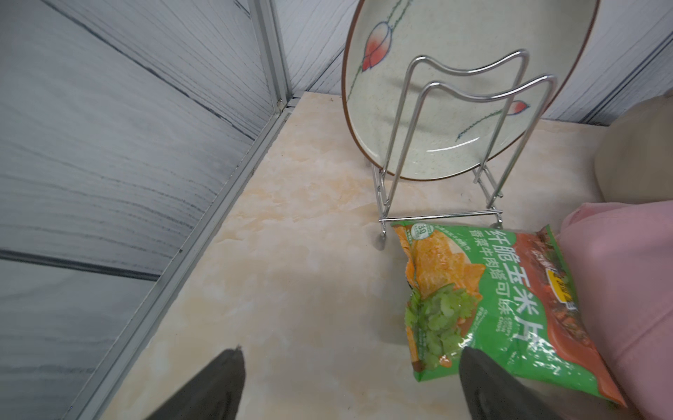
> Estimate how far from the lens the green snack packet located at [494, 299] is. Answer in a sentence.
The distance from the camera to the green snack packet located at [494, 299] is 15.3 centimeters.
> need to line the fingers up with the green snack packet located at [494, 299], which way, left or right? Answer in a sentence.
Horizontally, the green snack packet located at [494, 299] is offset from the gripper to the right.
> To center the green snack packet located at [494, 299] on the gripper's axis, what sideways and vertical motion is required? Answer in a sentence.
To center the green snack packet located at [494, 299] on the tool axis, the gripper moves 9.7 centimeters to the right and 2.3 centimeters down.
